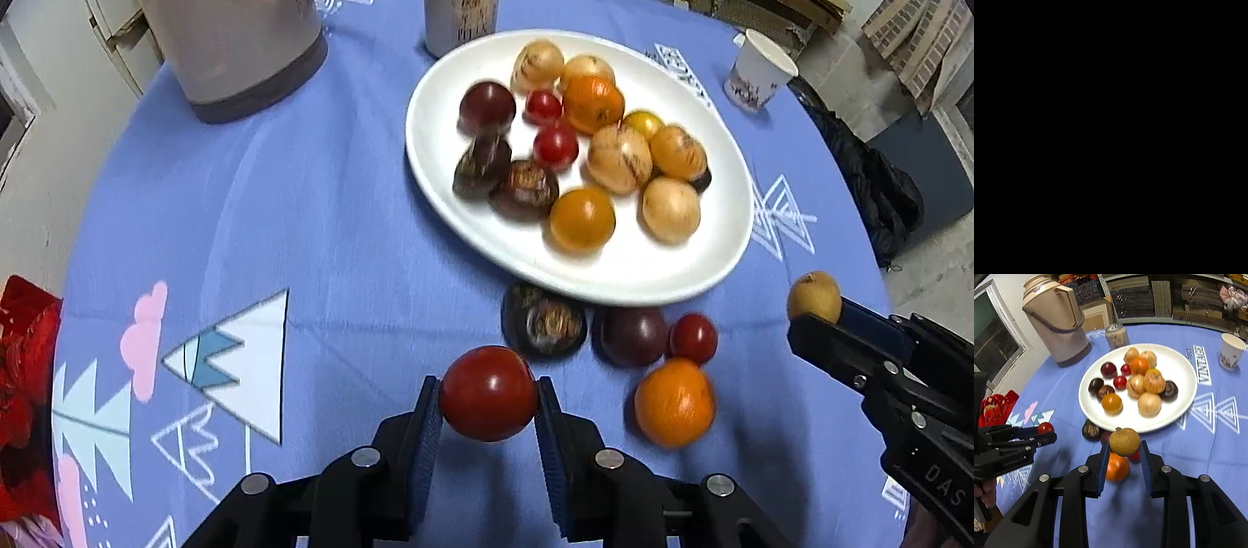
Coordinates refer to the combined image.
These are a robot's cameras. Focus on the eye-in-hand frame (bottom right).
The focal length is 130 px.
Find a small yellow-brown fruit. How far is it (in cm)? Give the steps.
Position in the image: (1124, 441)
Edge pixels: (1109, 444), (1140, 440)
Apparent size = √((1140 − 1109)² + (444 − 440)²) = 31 px
Actual size ≈ 2.9 cm
Depth = focal length × actual size ÷ apparent size = 130 × 2.9 ÷ 31 = 12.2 cm
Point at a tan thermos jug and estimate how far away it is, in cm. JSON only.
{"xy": [1056, 322], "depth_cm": 28.1}
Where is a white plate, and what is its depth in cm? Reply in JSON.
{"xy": [1187, 379], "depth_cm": 24.5}
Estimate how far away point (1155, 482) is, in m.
0.066
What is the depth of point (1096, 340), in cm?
47.6
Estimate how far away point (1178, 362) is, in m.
0.274
